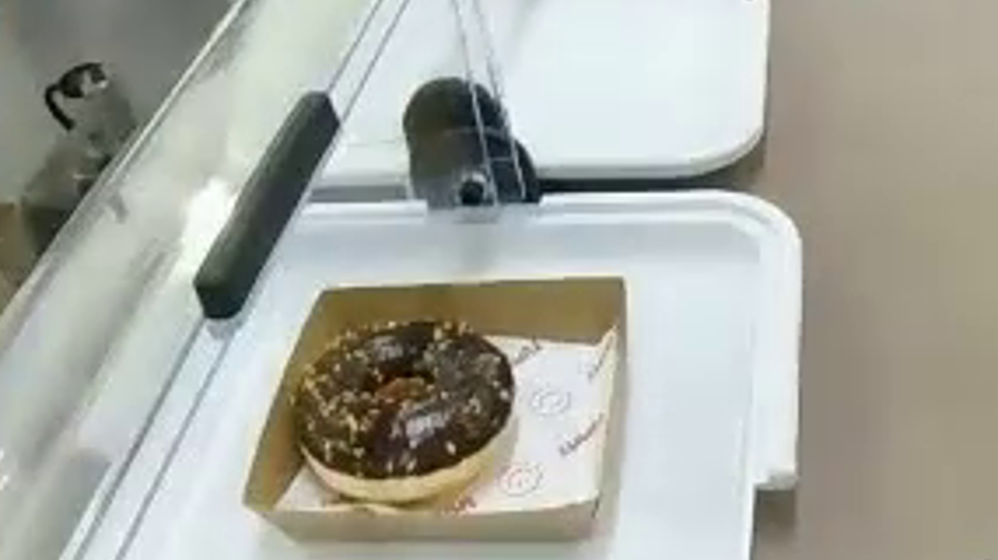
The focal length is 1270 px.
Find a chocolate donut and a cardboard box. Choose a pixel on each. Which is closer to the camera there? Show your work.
Chocolate donut: pixel (404, 411), depth ≈ 50.7 cm
Cardboard box: pixel (520, 309), depth ≈ 56.8 cm
Compare the depths: 50.7 < 56.8
Closer to the camera: chocolate donut
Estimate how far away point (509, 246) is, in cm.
61.2
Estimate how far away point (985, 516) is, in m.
0.462
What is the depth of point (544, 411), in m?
0.535
